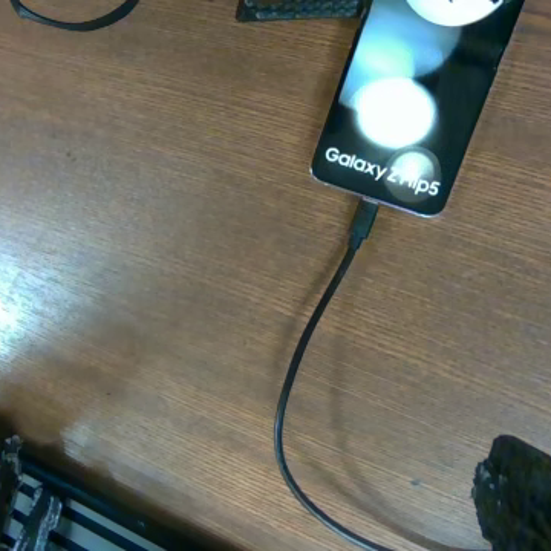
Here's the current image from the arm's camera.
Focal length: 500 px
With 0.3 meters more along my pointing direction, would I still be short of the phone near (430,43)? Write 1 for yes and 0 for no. 0
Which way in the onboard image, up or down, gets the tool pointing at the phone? up
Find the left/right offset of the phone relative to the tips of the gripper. right: 0.086 meters
